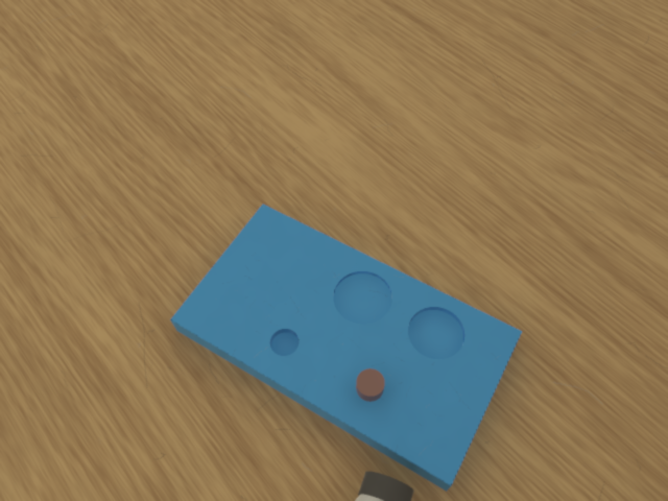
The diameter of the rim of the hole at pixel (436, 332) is 3.8 cm.
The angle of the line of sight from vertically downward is 31 deg.
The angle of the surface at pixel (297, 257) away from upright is 90 deg.
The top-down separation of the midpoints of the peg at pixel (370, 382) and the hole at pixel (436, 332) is 6.0 cm.
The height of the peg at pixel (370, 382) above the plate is 1.1 cm.
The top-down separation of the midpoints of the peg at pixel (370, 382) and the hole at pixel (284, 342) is 6.5 cm.
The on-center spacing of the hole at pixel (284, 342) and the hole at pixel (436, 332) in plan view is 10.3 cm.
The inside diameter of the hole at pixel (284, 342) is 2.0 cm.
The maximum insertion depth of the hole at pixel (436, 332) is 0.5 cm.
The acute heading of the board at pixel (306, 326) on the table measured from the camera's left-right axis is 31 deg.
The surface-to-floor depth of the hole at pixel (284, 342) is 0.6 cm.
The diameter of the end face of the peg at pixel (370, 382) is 1.8 cm.
